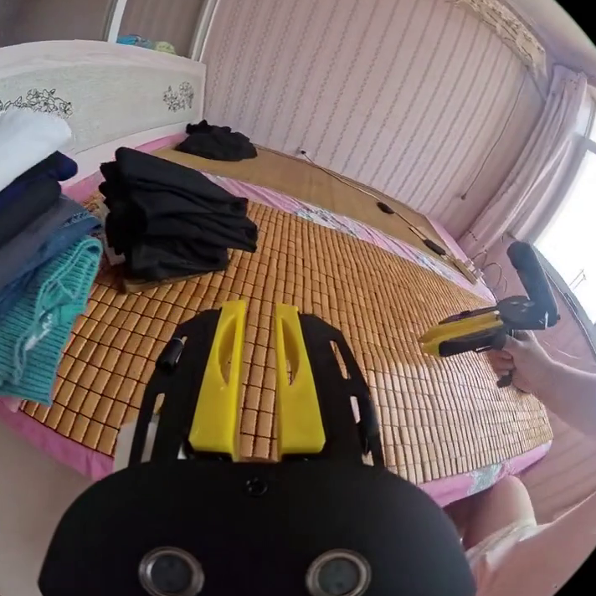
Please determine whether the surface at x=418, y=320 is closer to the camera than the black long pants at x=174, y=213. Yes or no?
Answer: no
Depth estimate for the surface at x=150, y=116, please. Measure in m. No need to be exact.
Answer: 0.89 m
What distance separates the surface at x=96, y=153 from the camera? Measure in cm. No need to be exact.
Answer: 64 cm
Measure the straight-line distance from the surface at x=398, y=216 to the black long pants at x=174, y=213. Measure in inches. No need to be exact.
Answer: 63 in
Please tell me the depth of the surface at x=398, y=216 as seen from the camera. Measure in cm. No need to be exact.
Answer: 158 cm
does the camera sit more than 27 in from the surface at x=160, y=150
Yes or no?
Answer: yes
